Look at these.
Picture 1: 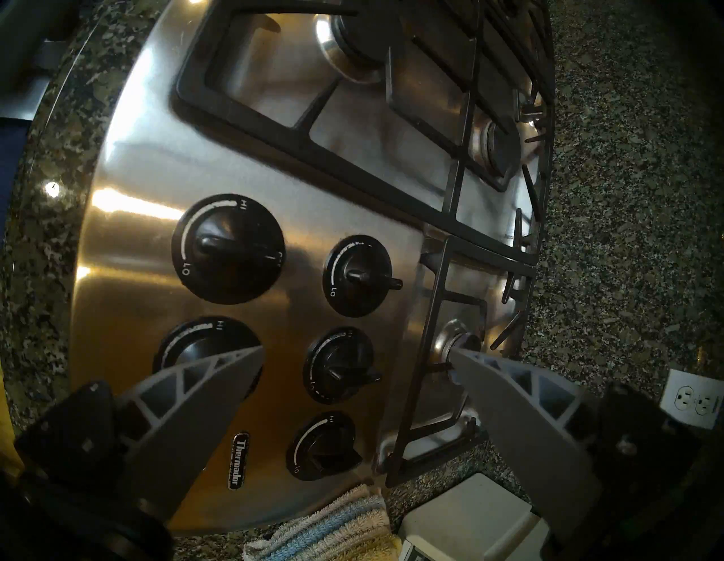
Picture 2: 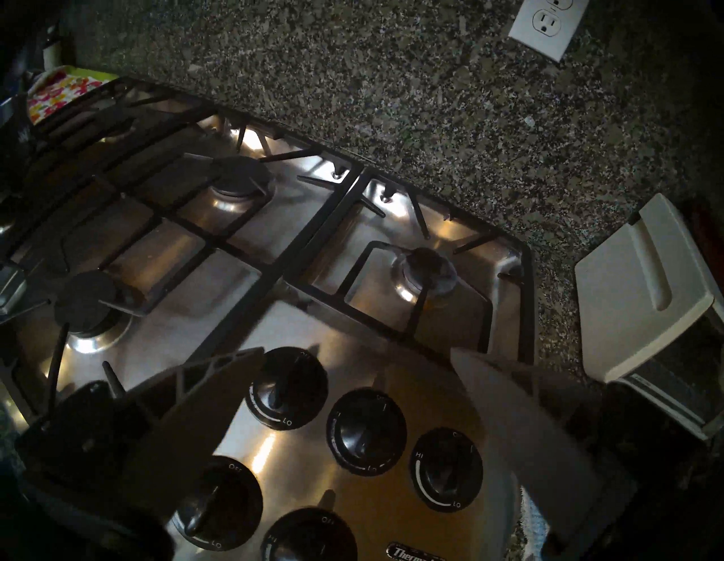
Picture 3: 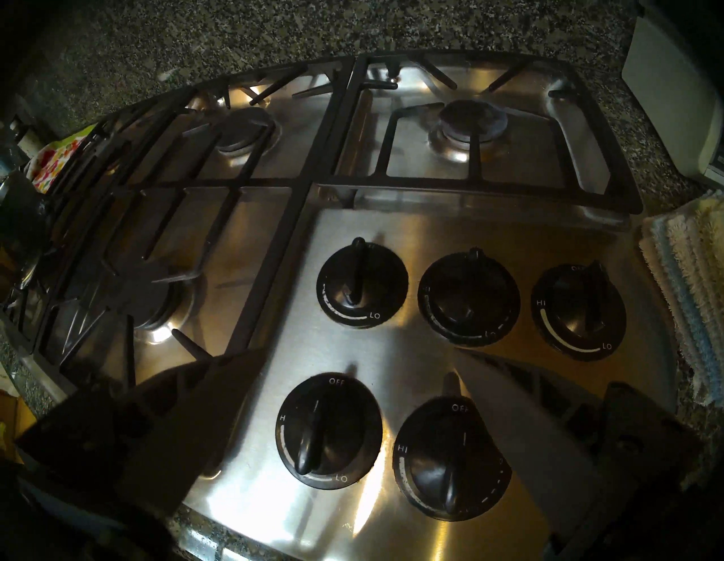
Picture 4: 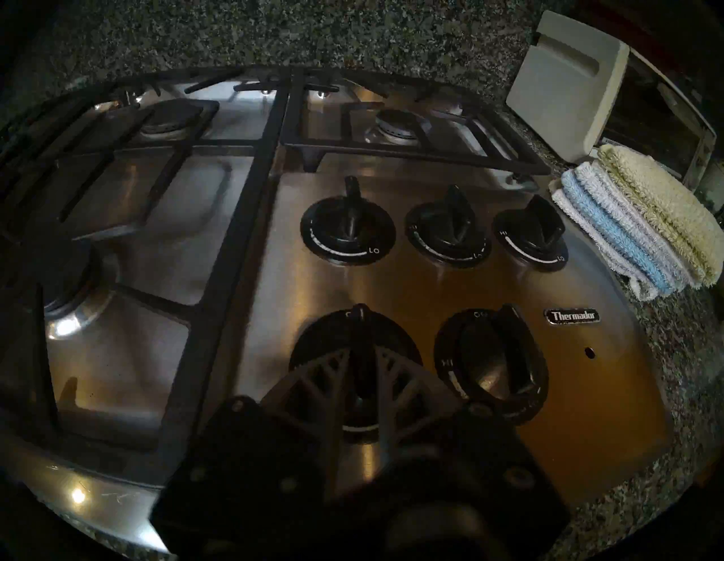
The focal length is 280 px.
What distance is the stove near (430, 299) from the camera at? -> 17.0 centimetres
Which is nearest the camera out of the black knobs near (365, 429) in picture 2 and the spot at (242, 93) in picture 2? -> the black knobs near (365, 429) in picture 2
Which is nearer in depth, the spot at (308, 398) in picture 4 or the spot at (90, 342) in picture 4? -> the spot at (308, 398) in picture 4
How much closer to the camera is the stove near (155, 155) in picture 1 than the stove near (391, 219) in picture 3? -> 9.0 centimetres
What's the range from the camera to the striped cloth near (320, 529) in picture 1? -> 21.2 centimetres
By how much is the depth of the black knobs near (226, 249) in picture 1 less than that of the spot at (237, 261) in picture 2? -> 12.3 centimetres
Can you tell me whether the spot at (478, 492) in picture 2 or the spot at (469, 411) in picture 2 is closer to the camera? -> the spot at (478, 492) in picture 2
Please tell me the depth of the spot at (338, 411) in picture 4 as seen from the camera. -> 8.2 centimetres
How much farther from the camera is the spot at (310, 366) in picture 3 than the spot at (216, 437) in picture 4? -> 11.9 centimetres
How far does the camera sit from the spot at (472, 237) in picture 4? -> 20.0 centimetres
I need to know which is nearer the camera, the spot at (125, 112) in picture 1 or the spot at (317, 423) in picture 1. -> the spot at (125, 112) in picture 1
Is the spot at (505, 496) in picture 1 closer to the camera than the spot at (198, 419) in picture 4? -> no
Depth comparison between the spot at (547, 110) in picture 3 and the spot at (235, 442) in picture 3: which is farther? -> the spot at (547, 110) in picture 3
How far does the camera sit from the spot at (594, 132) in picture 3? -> 21.2 centimetres
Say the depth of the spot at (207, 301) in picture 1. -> 16.2 centimetres
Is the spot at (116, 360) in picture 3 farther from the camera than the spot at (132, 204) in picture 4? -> yes
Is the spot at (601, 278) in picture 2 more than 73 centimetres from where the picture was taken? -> no
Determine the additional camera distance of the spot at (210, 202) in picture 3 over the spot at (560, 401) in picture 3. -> 19.5 centimetres
